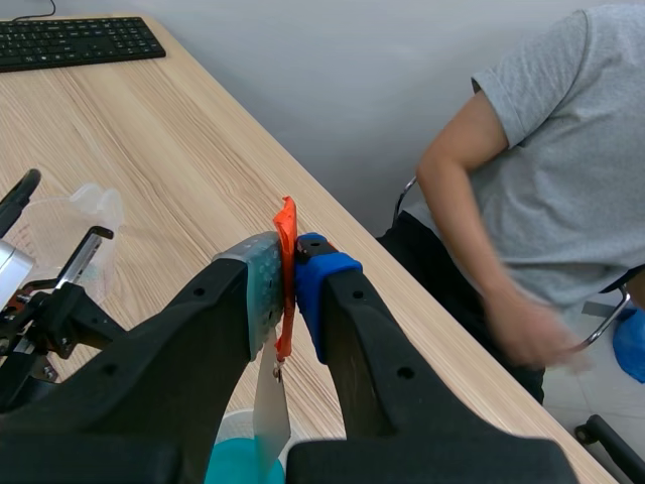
the point at <229, 131> z-depth - 63.0 cm.
distance from camera to the point at <323, 404> - 40.4 cm.
the point at <176, 33> z distance from camera - 80.4 cm.
the point at <446, 284> depth - 75.0 cm.
